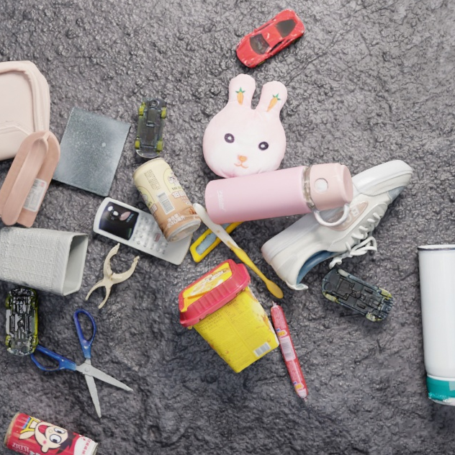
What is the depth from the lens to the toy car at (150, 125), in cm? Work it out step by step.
Opposite edges: (153, 98), (147, 159)
Actual size across the line of sight ≈ 9.2 cm
Apparent size = √((153 − 147)² + (159 − 98)²) = 61 px
Focal length ≈ 660 px
Depth = focal length × actual size ÷ apparent size = 660 × 9.2 ÷ 61 = 99.5 cm
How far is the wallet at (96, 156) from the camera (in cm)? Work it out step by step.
Opposite edges: (102, 114), (78, 188)
Actual size across the line of sight ≈ 11.9 cm
Apparent size = √((102 − 78)² + (188 − 114)²) = 78 px
Depth = focal length × actual size ÷ apparent size = 660 × 11.9 ÷ 78 = 100.7 cm
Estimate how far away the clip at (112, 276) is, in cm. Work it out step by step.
Opposite edges: (119, 244), (84, 300)
Actual size across the line of sight ≈ 10.0 cm
Apparent size = √((119 − 84)² + (300 − 244)²) = 66 px
Depth = focal length × actual size ÷ apparent size = 660 × 10.0 ÷ 66 = 100.0 cm
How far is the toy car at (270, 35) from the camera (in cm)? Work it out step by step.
Opposite edges: (239, 59), (300, 18)
Actual size across the line of sight ≈ 11.0 cm
Apparent size = √((300 − 239)² + (59 − 18)²) = 73 px
Depth = focal length × actual size ÷ apparent size = 660 × 11.0 ÷ 73 = 99.5 cm
